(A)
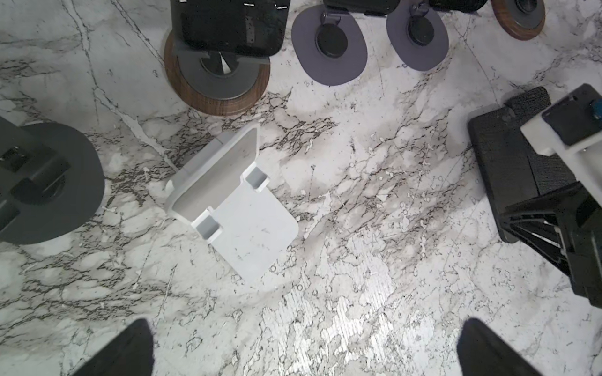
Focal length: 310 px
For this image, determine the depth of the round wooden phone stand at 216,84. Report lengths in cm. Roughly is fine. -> 27
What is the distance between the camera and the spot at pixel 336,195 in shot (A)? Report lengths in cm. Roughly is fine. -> 31
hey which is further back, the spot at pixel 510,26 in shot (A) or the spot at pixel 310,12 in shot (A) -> spot at pixel 510,26 in shot (A)
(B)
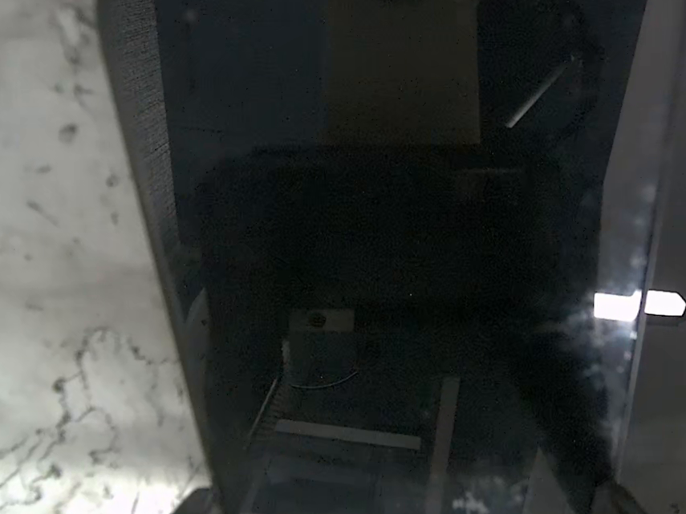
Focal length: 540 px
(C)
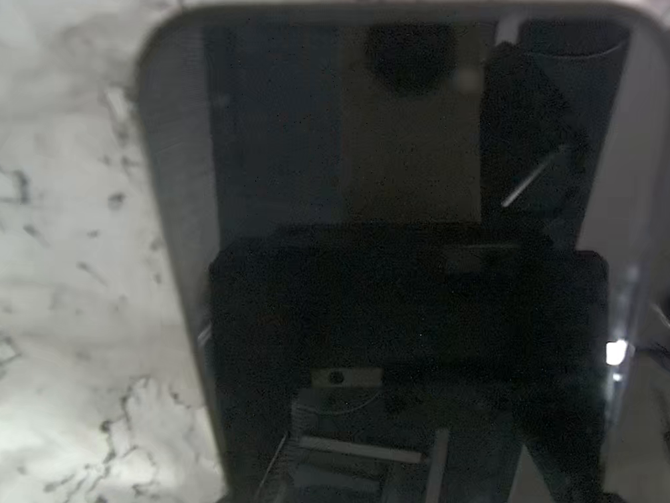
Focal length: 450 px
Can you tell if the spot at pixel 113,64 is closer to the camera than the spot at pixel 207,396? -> Yes.
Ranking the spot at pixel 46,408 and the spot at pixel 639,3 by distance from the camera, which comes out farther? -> spot at pixel 46,408
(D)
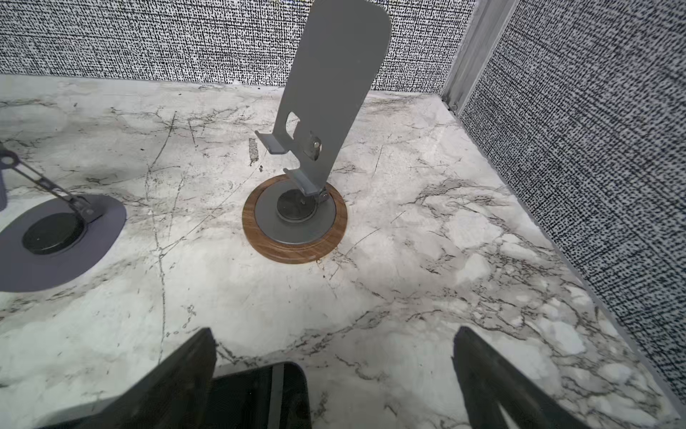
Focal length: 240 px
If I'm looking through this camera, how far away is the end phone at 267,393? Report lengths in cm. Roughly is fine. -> 13
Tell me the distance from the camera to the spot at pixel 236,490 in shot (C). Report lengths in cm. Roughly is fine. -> 9
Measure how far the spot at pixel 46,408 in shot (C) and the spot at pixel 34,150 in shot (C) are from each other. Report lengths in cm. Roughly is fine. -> 4
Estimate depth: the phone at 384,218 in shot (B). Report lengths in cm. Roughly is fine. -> 8
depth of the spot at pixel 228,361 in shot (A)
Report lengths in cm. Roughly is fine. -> 28
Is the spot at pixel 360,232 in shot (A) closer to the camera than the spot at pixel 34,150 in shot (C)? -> No.
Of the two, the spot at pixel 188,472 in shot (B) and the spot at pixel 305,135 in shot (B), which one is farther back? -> spot at pixel 188,472 in shot (B)
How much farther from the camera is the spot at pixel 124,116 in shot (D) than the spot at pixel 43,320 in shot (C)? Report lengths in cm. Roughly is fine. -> 20
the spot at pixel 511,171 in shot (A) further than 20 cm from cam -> Yes.
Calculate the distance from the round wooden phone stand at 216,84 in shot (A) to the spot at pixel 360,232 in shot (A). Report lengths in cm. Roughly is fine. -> 19
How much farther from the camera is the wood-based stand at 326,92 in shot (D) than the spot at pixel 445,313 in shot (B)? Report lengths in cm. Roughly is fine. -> 6
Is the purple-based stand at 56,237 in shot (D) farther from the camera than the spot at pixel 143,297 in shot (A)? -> No.
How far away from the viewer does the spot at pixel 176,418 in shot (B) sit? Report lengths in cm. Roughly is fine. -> 10
